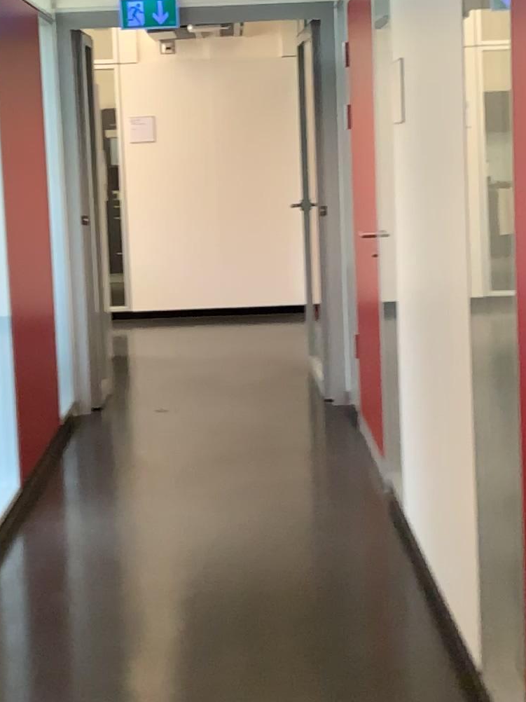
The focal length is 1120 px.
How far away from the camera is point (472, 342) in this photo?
111 inches

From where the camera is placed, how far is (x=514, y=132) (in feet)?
7.47

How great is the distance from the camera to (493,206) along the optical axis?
2627 mm

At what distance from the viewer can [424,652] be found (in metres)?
3.25

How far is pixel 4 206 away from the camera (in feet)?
14.7

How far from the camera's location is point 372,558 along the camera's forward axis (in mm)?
3964

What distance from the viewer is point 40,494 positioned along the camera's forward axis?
473cm
